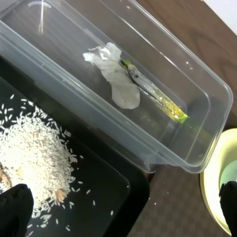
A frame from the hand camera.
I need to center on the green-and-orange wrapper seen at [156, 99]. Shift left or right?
right
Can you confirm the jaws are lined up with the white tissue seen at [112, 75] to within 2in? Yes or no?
Yes
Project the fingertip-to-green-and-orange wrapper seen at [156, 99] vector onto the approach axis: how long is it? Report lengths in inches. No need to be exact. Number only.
9
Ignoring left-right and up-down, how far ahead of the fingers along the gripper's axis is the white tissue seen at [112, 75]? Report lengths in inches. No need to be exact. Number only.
9
